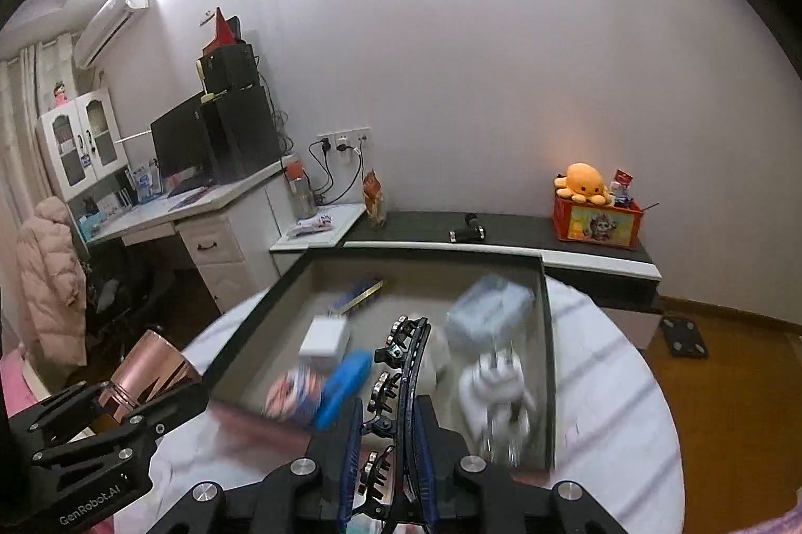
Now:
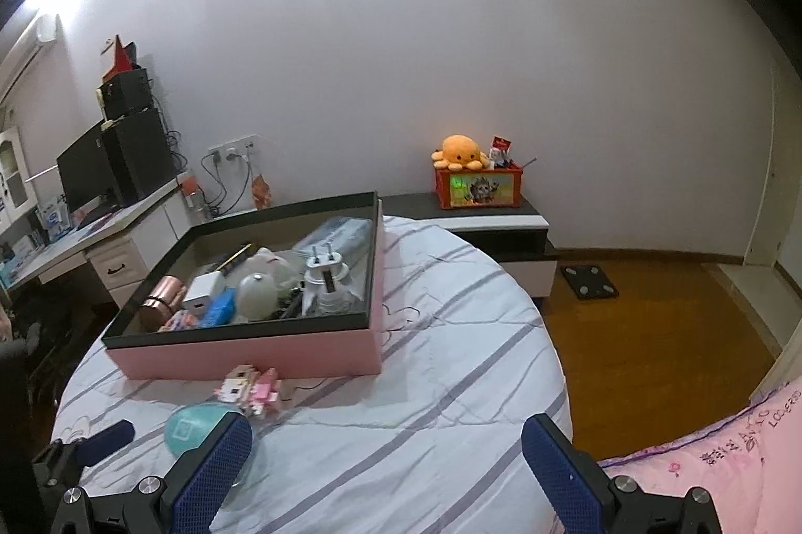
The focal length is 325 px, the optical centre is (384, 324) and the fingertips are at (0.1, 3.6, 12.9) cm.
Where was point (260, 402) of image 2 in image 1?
[403, 530]
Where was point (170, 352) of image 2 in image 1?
[291, 432]
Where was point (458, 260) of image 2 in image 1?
[618, 363]
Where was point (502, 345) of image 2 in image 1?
[650, 478]
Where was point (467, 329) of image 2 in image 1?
[621, 456]
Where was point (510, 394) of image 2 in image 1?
[651, 532]
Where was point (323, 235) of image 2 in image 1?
[479, 301]
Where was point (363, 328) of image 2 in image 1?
[544, 469]
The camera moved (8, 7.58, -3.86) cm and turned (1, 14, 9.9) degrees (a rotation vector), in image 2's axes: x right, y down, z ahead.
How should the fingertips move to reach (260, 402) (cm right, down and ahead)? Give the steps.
Same point in image 1: (403, 530)
Lens distortion: too large to triangulate
Estimated depth ~ 21.6 cm
Right of the camera ~ -8.9 cm
Down from the camera ~ 5.6 cm
Offset = (right, down, depth) - fingertips = (-8.9, 5.6, 21.6) - (0.1, 3.6, 12.9) = (-9.0, 2.0, 8.7) cm
Is that point where the fingertips would close? no
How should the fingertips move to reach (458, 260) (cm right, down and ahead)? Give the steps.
Same point in image 1: (618, 363)
Lens distortion: large, but it mostly cancels out here
Without the rotation = (618, 363) rotated by (-1, -14, -9.9) degrees = (517, 334)
Disparity in y = 334 - 260 = 74 px
Pixels from centre = 334 - 324 = 10 px
Depth = (focal length * move down - pixels from centre * move ahead) / disparity = (325 * 7.58 - 10 * (-3.86)) / 74 = (2463.5 - (-38.6)) / 74 = 2502.1 / 74 = 33.8 cm
Right of the camera ~ 8.1 cm
Down from the camera ~ -6.9 cm
Offset = (right, down, depth) - fingertips = (8.1, -6.9, 33.8) - (0.1, 3.6, 12.9) = (8.0, -10.5, 20.9) cm
Is that point where the fingertips would close? no
